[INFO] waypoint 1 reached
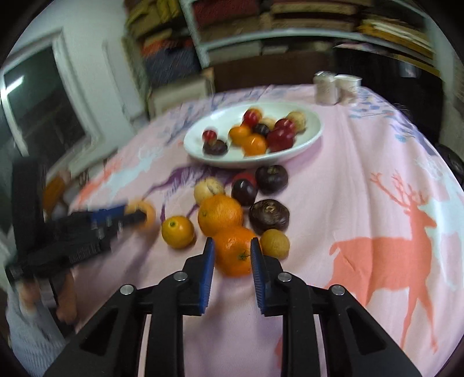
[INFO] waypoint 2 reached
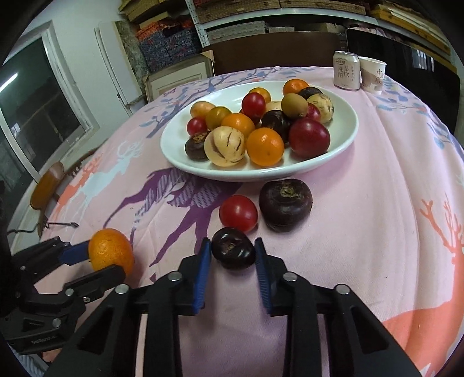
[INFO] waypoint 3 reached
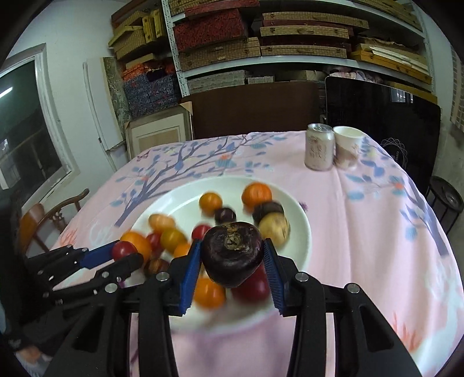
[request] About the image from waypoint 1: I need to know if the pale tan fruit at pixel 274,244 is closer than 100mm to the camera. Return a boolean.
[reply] false
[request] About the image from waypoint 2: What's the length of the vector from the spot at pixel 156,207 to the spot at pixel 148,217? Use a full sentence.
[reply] The distance of the spot at pixel 156,207 from the spot at pixel 148,217 is about 15mm.
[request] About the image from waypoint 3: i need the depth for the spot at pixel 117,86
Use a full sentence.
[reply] The estimated depth of the spot at pixel 117,86 from the camera is 1085mm.
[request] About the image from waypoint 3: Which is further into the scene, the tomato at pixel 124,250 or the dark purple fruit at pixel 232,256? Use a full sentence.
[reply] Of the tomato at pixel 124,250 and the dark purple fruit at pixel 232,256, the one with the larger depth is the tomato.
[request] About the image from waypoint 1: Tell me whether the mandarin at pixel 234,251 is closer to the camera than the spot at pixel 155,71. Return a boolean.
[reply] true
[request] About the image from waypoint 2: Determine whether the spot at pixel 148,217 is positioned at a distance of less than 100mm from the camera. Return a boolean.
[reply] false
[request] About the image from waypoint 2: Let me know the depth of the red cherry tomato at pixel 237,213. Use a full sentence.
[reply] Measured from the camera, the red cherry tomato at pixel 237,213 is 129mm away.
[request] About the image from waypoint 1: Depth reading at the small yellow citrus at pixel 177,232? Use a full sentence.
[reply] The picture puts the small yellow citrus at pixel 177,232 at a depth of 175mm.
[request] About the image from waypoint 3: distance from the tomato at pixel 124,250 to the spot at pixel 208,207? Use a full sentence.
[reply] The direct distance between the tomato at pixel 124,250 and the spot at pixel 208,207 works out to 142mm.
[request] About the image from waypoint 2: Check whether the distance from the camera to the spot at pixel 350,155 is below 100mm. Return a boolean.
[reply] false
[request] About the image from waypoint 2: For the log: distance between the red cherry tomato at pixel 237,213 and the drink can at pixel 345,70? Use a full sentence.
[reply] Taking depth into account, the red cherry tomato at pixel 237,213 and the drink can at pixel 345,70 are 392mm apart.
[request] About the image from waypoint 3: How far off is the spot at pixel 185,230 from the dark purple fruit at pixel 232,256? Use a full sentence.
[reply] distance from the dark purple fruit at pixel 232,256 to the spot at pixel 185,230 is roughly 183mm
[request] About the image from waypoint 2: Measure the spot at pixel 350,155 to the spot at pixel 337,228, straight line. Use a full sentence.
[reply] The actual distance between the spot at pixel 350,155 and the spot at pixel 337,228 is close to 97mm.
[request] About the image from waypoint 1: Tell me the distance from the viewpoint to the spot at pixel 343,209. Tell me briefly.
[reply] The scene depth at the spot at pixel 343,209 is 172mm.
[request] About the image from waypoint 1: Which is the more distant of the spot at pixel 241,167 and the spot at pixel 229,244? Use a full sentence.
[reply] Given the spot at pixel 241,167 and the spot at pixel 229,244, the farther one from the lens is the spot at pixel 241,167.
